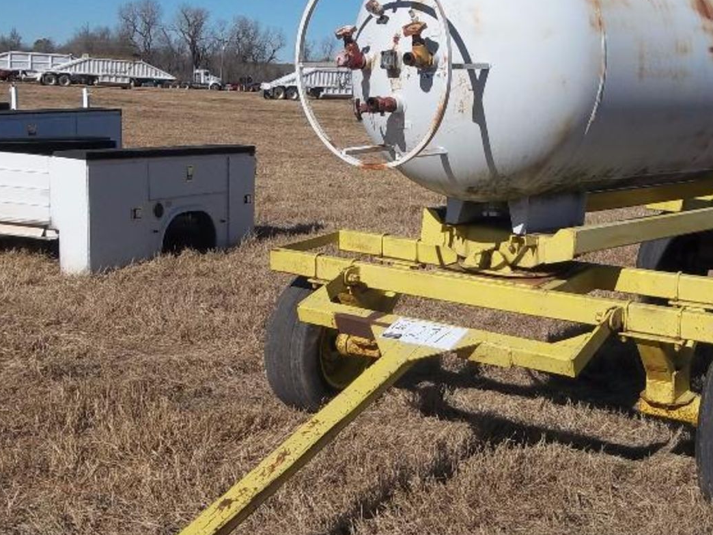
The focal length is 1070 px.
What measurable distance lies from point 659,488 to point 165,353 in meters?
2.97

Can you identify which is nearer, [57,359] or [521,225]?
[521,225]

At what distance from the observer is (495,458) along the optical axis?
14.4ft

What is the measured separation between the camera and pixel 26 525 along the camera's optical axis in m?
3.80

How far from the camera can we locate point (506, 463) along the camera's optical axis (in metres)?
4.35

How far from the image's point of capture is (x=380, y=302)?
501 cm

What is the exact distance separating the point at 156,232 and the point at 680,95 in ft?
16.0

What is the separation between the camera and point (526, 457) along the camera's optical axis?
175 inches

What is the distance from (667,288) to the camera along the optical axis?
416 cm

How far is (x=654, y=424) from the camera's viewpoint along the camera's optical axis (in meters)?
5.01

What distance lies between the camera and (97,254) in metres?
7.89

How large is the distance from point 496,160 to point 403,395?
5.34 ft

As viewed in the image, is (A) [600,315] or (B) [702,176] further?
(B) [702,176]

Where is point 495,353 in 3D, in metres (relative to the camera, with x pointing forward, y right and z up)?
(4.10, 0.54, -0.33)

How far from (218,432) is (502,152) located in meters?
1.75

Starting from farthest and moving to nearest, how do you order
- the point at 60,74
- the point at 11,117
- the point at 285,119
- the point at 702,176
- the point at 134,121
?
the point at 60,74
the point at 285,119
the point at 134,121
the point at 11,117
the point at 702,176

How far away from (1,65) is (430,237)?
61.2 m

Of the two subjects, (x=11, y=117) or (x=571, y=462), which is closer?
(x=571, y=462)

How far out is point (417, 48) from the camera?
4.06 meters

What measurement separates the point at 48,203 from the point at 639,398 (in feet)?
16.3

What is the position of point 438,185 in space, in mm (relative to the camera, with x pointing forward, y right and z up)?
(4472, 346, 342)

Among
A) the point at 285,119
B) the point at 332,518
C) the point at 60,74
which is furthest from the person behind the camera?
the point at 60,74

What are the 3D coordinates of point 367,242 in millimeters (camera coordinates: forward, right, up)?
(4942, 51, 115)
